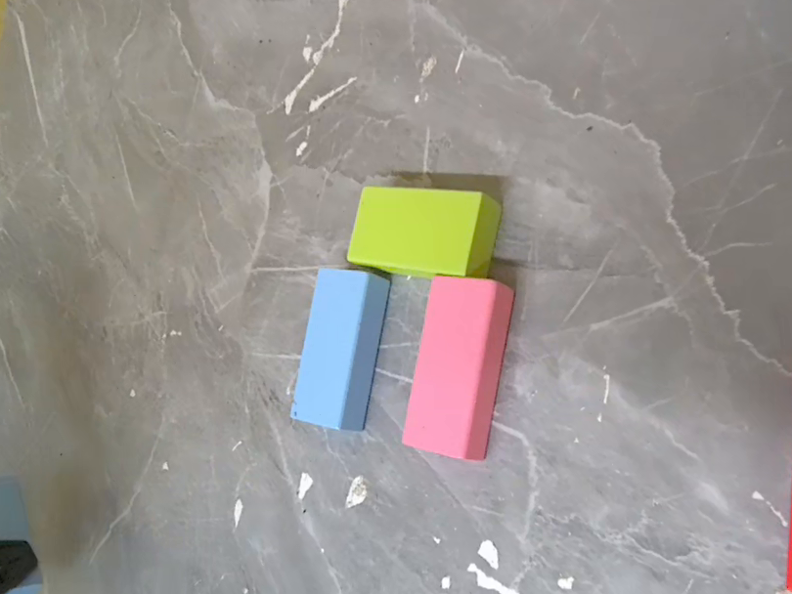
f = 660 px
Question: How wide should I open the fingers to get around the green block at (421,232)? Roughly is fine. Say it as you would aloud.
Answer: Thirty-one millimetres

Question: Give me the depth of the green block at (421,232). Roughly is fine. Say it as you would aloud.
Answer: Two hundred forty-nine millimetres

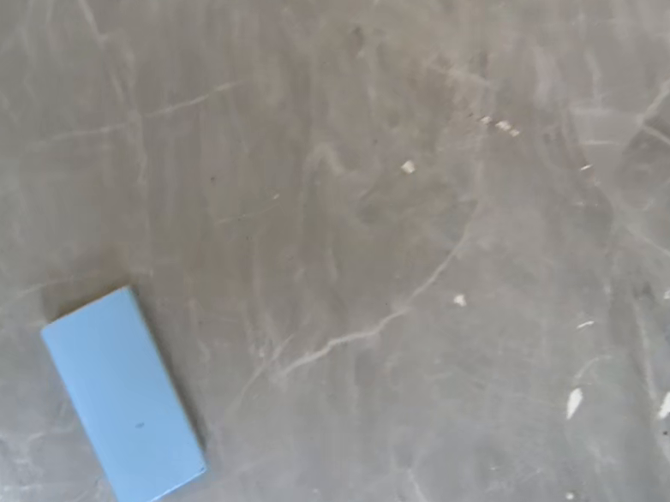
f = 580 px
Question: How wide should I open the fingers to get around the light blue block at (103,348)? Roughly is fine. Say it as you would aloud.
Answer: Twenty-nine millimetres

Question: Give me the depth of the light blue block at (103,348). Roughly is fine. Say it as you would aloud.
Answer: One hundred seventy-six millimetres

